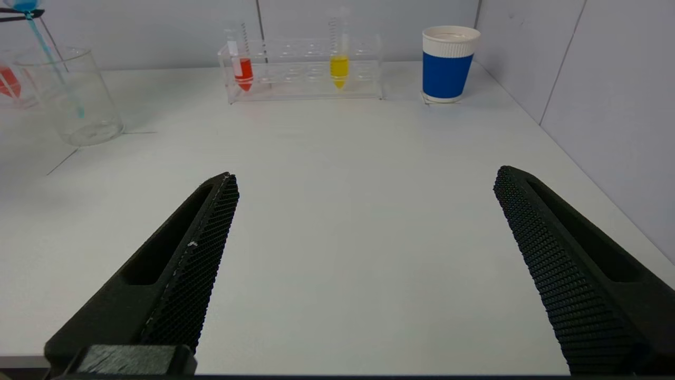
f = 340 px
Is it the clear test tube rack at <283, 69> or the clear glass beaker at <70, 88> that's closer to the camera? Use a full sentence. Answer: In this photo, of the clear test tube rack at <283, 69> and the clear glass beaker at <70, 88>, the one closer to the camera is the clear glass beaker.
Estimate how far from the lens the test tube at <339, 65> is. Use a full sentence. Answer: The picture puts the test tube at <339, 65> at a depth of 19.8 inches.
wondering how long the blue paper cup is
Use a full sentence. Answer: In real life, the blue paper cup is about 4.3 inches long.
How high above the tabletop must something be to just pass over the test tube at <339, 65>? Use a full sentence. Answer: Measured up from the tabletop, the highest point of the test tube at <339, 65> is at 2.9 inches.
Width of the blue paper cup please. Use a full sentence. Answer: For the blue paper cup, the width is 2.5 inches.
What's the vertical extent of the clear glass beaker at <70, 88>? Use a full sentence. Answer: The clear glass beaker at <70, 88> stands 4.1 inches high.
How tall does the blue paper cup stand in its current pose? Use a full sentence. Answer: The blue paper cup stands 3.5 inches high.
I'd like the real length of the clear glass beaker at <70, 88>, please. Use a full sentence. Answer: Measured end to end, the clear glass beaker at <70, 88> is approximately 5.1 inches.
